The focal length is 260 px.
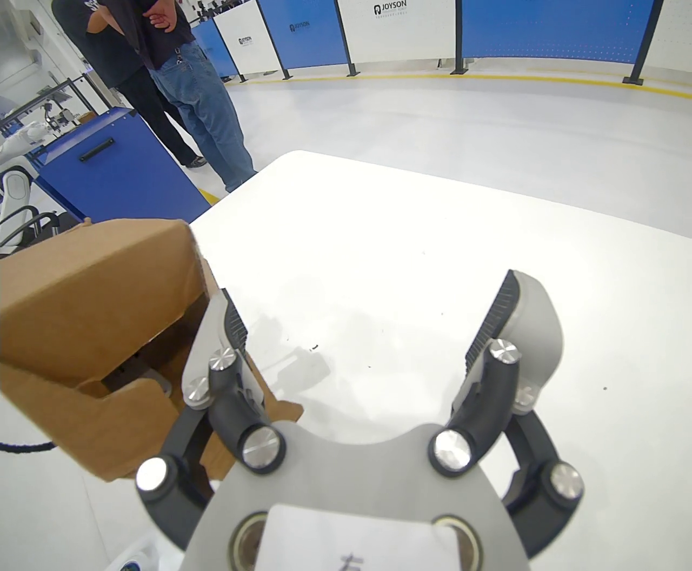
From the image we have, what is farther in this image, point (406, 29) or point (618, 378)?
point (406, 29)

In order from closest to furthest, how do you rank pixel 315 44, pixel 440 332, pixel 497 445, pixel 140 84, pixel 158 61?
pixel 497 445
pixel 440 332
pixel 158 61
pixel 140 84
pixel 315 44

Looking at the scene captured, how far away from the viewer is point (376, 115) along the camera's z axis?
2453mm

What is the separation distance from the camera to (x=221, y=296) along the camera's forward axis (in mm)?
111

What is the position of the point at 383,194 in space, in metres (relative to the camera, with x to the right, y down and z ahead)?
(0.062, -0.155, 0.507)

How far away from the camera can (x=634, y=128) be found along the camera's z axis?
1509mm

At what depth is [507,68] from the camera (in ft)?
8.135

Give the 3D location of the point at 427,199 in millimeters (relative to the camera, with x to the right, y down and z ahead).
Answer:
(136, -136, 471)

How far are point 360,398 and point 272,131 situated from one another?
317.0cm

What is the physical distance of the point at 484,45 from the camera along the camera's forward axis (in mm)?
2357

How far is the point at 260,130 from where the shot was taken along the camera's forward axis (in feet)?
9.636

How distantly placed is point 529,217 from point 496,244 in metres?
0.076

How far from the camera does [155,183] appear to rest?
3.594 feet

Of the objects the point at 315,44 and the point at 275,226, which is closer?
the point at 275,226

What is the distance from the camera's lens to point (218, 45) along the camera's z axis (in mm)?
4003

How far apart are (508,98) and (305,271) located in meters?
2.571

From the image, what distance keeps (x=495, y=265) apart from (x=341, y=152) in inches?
81.05

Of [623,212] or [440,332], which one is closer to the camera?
[440,332]

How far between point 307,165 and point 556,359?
2.218ft

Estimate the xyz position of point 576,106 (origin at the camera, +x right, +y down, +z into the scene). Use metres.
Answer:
(1.611, -1.219, 1.794)

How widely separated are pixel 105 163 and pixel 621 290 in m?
1.499

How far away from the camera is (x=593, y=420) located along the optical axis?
9.04 inches

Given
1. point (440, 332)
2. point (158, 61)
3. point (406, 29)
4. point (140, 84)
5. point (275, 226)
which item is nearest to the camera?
point (440, 332)
